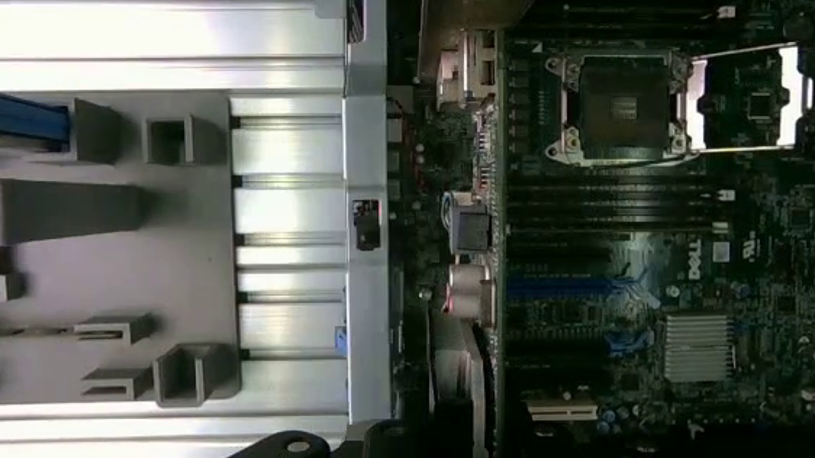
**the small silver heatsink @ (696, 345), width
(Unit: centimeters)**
The small silver heatsink @ (696, 345): about 4.5 cm.

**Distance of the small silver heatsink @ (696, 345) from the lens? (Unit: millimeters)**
Somewhere near 375 mm.

